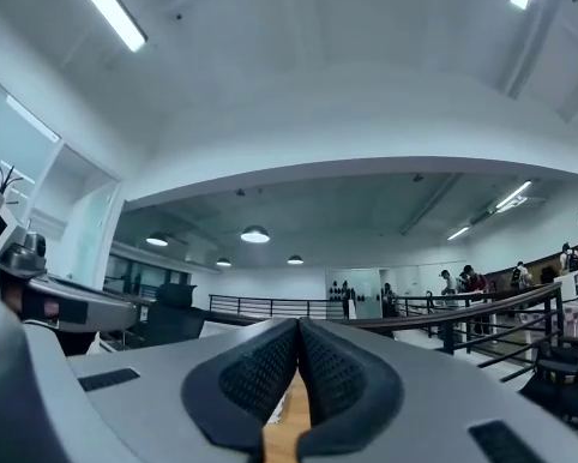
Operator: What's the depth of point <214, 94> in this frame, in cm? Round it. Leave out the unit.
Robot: 242
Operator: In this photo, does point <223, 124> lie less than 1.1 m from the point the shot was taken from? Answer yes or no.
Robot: No
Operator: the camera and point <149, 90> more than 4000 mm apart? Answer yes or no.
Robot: No
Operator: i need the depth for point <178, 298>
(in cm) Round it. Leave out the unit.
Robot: 118
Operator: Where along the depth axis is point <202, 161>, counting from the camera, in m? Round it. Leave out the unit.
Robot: 2.00
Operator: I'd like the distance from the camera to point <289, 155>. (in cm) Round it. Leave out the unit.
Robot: 168
